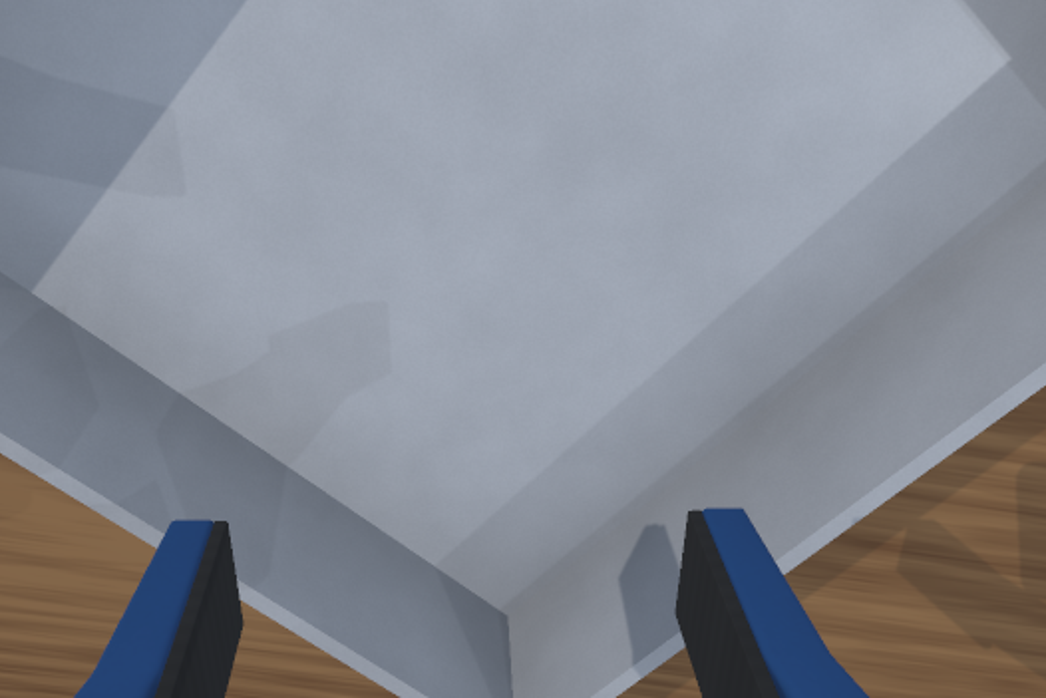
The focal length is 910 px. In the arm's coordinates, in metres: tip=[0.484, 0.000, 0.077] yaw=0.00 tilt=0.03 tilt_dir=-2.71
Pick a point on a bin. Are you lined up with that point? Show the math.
Bin: at (464, 273)
Spot straight below the gripper: (460, 244)
Error right in the picture ~ 0.001 m
Error up in the picture ~ -0.009 m
Picture right, in the arm's axes = (cos(yaw), sin(yaw)) = (cos(0.00), sin(0.00)) = (1.000, 0.000)
Picture up, in the arm's axes = (-sin(yaw), cos(yaw)) = (0.000, 1.000)
Move = error right * picture right + error up * picture up = 0.001 * (1.000, 0.000) + (-0.009) * (0.000, 1.000) = (0.001, -0.009) m
New position = tip + move = (0.484, 0.000) + (0.001, -0.009) = (0.485, -0.009) m
Distance to move = sqrt(0.001**2 + (-0.009)**2) = 0.009 m
Lined up (within 0.02 m)? 0.009 < 0.02, so yes
